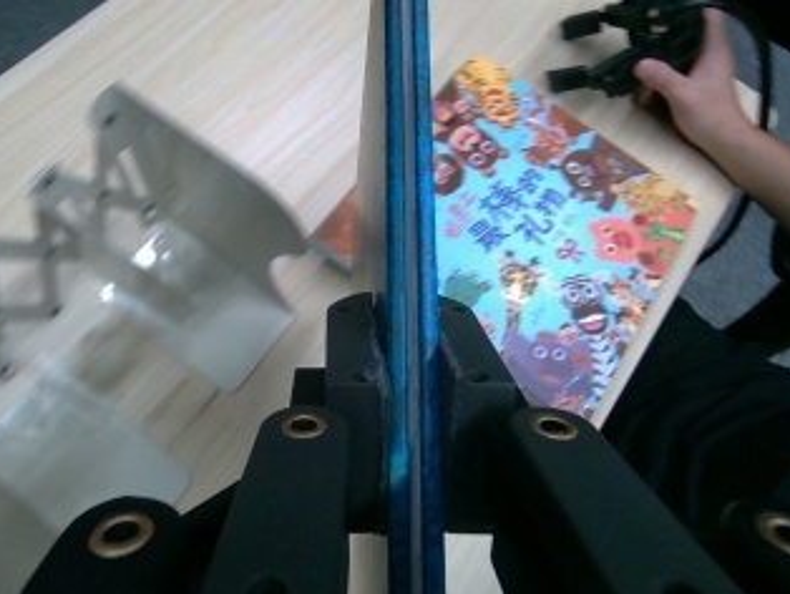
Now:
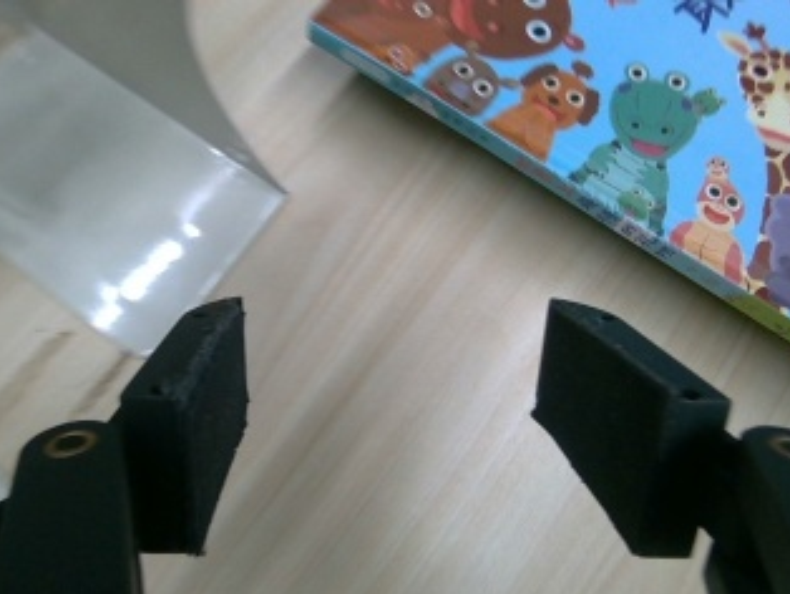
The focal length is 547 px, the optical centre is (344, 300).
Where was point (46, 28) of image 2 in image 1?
[174, 221]
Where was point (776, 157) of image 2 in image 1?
[511, 312]
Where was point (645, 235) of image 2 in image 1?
hidden
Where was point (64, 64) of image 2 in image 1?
[183, 240]
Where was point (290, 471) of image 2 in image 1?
hidden
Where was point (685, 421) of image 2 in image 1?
on the gripper
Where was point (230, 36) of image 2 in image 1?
hidden
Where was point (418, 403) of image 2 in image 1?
hidden
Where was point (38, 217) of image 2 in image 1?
[173, 320]
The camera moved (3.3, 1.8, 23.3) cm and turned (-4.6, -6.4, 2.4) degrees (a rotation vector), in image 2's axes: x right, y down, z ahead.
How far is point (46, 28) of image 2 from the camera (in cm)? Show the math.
In image 1: (174, 221)
Lens distortion: small
Without the rotation = (174, 221) rotated by (4.6, 6.4, -2.4) degrees = (233, 184)
Disparity in x = 233 − 46 = 187 px
Pixels from centre = 233 − 344 = -111 px
Depth = (focal length × move right − pixels from centre × move ahead) / disparity = (547 × 3.3 − (-111) × 23.3) / 187 = (1805.1 − (-2586.3)) / 187 = 4391.4 / 187 = 23.5 cm
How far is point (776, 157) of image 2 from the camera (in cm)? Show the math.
In image 1: (511, 312)
Lens distortion: small
Without the rotation = (511, 312) rotated by (4.6, 6.4, -2.4) degrees = (580, 259)
Disparity in x = 580 − 776 = -196 px
Pixels from centre = 580 − 344 = 236 px
Depth = (focal length × move right − pixels from centre × move ahead) / disparity = (547 × 3.3 − 236 × 23.3) / (-196) = (1805.1 − 5498.8) / (-196) = -3693.7 / (-196) = 18.8 cm
